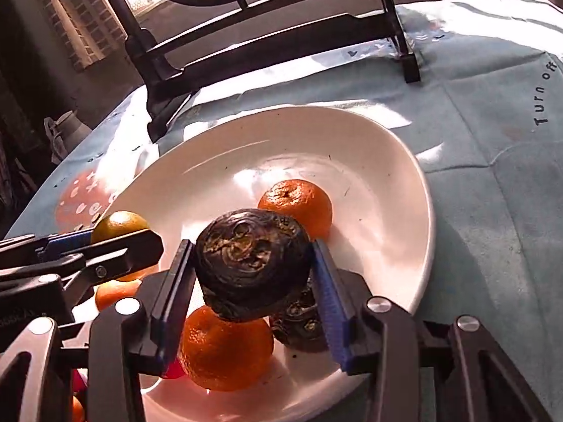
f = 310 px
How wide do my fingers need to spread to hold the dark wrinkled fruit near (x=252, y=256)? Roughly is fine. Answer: Roughly 4 cm
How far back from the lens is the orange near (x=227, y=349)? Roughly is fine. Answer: Roughly 11 cm
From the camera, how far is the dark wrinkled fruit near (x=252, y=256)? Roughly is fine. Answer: Roughly 10 cm
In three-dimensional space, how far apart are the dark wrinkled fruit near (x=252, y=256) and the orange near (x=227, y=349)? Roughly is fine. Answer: Roughly 5 cm
